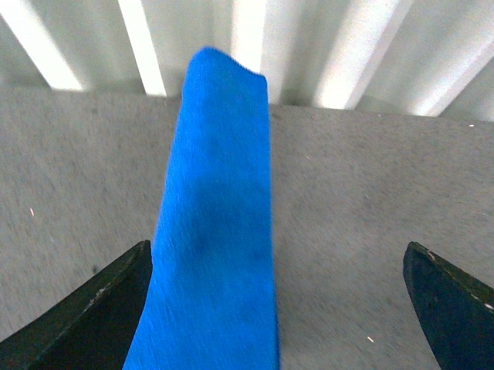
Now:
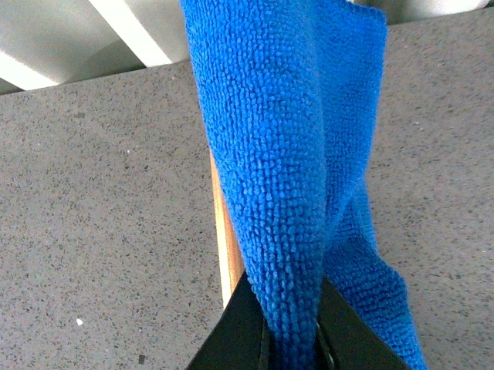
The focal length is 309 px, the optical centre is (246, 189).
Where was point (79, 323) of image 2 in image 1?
[52, 240]
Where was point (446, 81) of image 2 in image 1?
[325, 139]
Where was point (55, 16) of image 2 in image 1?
[101, 50]
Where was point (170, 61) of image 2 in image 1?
[166, 94]
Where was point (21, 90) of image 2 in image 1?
[52, 86]
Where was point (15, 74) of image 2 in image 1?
[58, 75]
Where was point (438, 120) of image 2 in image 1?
[318, 157]
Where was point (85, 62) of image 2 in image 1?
[105, 83]
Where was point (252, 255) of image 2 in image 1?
moved
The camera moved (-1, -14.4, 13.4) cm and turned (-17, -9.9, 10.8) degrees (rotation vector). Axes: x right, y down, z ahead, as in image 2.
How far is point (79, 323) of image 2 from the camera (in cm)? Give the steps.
Same point in image 1: (52, 240)
Lens distortion: small
Corrected for the turn = (52, 240) rotated by (17, 9.9, -10.8) degrees = (126, 175)
Shift in y = 175 - 323 = -148 px
Pixels from centre = 175 - 189 = -14 px
Depth = (focal length * move down - pixels from centre * move ahead) / shift = (309 * (-14.4) - (-14) * 13.4) / (-148) = (-4449.6 - (-187.6)) / (-148) = -4262 / (-148) = 28.8 cm
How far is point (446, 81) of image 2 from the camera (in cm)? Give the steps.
Same point in image 1: (325, 139)
Lens distortion: small
Corrected for the turn = (325, 139) rotated by (17, 9.9, -10.8) degrees = (375, 8)
Shift in y = 8 - 81 = -73 px
Pixels from centre = 8 - 189 = -181 px
Depth = (focal length * move down - pixels from centre * move ahead) / shift = (309 * (-14.4) - (-181) * 13.4) / (-73) = (-4449.6 - (-2425.4)) / (-73) = -2024.2 / (-73) = 27.7 cm
